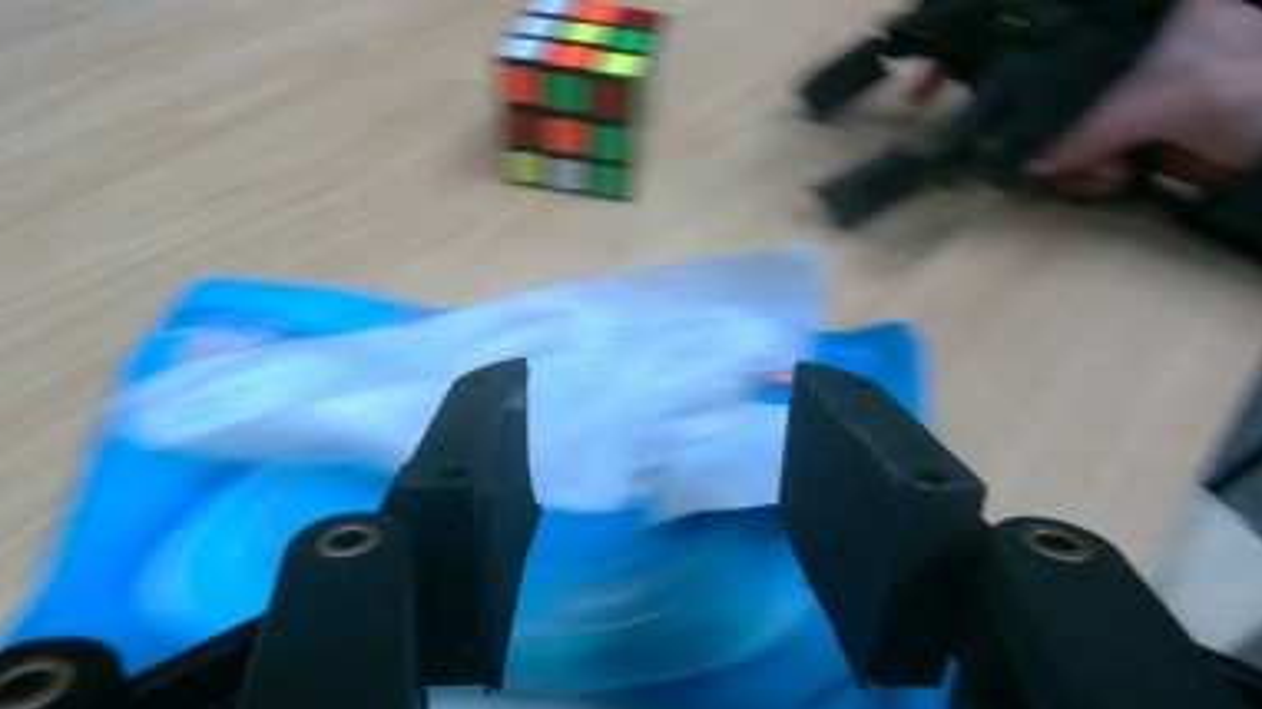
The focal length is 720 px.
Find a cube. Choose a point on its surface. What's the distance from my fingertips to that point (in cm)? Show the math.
Where the fingertips would meet: pixel (654, 446), depth: about 11.4 cm
Cube: pixel (574, 54), depth: about 27.5 cm
Ahead = object depth - fingertip depth = 27.5 - 11.4 = 16.1 cm
Right of the fingertips: about -1.7 cm
Down from the fingertips: about -14.0 cm
Straight-line distance = sqrt(ahead^2 + right^2 + down^2) = sqrt(16.1^2 + (-1.7)^2 + (-14.0)^2) = 21.4 cm
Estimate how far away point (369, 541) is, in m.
0.070
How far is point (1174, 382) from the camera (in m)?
0.258
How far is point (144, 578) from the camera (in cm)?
19.7
